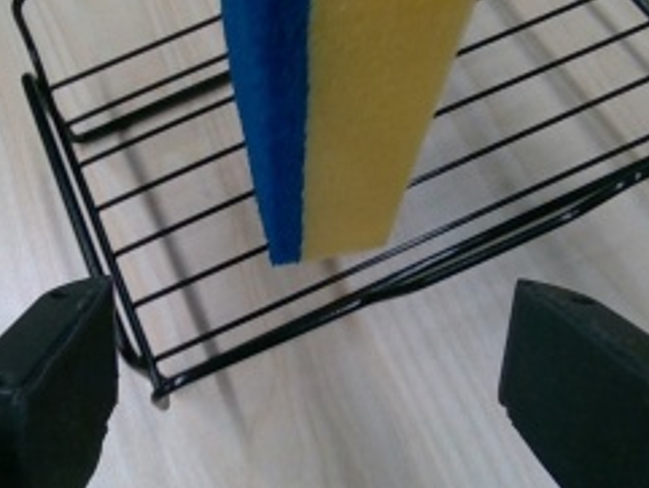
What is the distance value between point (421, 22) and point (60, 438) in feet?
0.256

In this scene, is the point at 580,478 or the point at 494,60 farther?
the point at 494,60

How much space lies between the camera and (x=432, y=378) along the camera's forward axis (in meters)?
0.194

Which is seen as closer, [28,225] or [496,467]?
[496,467]

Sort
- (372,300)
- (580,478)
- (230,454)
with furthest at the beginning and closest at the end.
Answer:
(372,300)
(230,454)
(580,478)

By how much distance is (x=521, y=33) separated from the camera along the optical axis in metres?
0.249

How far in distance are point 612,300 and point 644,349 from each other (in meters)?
0.137

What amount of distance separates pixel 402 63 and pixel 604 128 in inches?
6.38

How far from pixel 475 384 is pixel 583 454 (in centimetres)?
11.1

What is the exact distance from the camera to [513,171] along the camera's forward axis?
0.737 feet

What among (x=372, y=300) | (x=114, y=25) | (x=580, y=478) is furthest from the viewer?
(x=114, y=25)

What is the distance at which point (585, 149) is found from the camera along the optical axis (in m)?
0.229

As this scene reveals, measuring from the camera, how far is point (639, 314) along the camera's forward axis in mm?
203

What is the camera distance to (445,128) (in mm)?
231

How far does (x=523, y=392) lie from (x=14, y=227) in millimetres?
192

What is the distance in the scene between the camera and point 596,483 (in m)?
0.081

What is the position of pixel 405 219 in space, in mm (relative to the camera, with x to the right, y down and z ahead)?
(28, -8, 216)

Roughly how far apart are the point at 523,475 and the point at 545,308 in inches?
4.36

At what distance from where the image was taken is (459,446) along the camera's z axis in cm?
18.6

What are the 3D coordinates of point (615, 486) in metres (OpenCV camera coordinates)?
(0.036, 0.031, 0.078)

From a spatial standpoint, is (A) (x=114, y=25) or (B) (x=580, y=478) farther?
(A) (x=114, y=25)

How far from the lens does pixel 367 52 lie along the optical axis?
0.309 ft

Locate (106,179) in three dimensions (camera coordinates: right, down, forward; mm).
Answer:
(-86, -25, 222)
